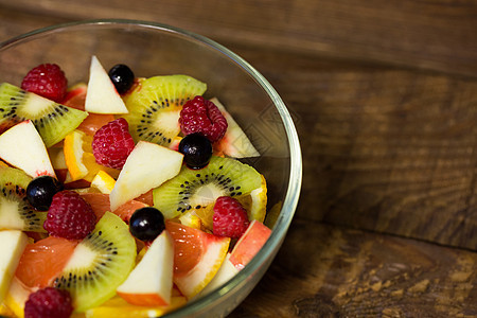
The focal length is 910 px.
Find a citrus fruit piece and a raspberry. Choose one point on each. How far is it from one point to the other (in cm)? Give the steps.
Citrus fruit piece: pixel (195, 257), depth ≈ 37.9 cm
Raspberry: pixel (70, 216), depth ≈ 37.0 cm
Difference across the image ≈ 5.3 cm
Depth difference = 37.9 - 37.0 = 0.9 cm
Total distance = sqrt(difference across the image^2 + depth difference^2) = sqrt(5.3^2 + 0.9^2) = 5.4 cm
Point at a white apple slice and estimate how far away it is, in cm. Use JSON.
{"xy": [152, 276], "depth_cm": 35.3}
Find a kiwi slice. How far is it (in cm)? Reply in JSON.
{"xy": [205, 186], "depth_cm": 40.3}
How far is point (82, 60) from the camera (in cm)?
47.0
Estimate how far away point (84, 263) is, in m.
0.370
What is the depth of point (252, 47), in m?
0.534
